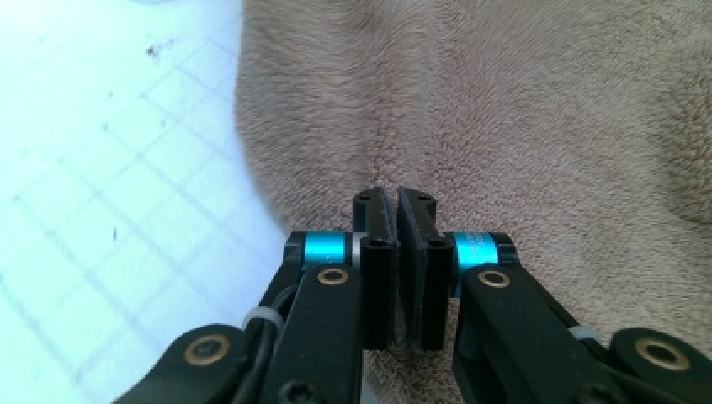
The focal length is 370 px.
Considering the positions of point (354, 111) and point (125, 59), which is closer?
point (354, 111)

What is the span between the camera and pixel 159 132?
144 mm

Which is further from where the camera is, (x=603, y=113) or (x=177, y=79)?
(x=177, y=79)

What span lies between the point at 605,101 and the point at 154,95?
0.595 ft

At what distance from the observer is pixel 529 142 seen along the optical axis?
0.13 meters

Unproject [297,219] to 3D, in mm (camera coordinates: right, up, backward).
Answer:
(-17, -5, -107)

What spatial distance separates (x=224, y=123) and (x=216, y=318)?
0.07 meters

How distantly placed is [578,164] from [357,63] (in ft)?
0.28

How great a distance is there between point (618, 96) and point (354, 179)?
11.1 cm

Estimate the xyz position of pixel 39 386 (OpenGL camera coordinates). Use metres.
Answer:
(-0.092, -0.054, -0.106)

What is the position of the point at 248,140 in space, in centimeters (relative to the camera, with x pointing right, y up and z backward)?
(-3.8, 2.2, -12.9)

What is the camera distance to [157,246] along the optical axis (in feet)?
0.40

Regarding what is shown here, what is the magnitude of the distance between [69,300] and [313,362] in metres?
0.11

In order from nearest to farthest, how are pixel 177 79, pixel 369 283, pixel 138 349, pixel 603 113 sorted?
1. pixel 369 283
2. pixel 138 349
3. pixel 603 113
4. pixel 177 79

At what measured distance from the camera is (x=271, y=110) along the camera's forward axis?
13.4 cm

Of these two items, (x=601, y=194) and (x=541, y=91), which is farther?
(x=541, y=91)

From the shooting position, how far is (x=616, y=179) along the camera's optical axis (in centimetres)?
11.8

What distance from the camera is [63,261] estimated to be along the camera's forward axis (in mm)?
122

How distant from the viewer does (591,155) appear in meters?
0.12

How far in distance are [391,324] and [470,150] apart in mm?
68

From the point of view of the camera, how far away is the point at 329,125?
4.96 inches

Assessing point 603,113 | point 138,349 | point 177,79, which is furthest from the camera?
point 177,79

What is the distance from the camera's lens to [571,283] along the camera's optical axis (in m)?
0.10
